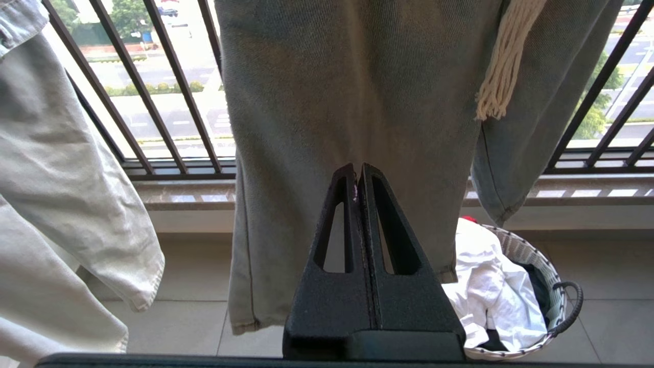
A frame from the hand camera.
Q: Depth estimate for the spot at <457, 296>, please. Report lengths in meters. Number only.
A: 0.756
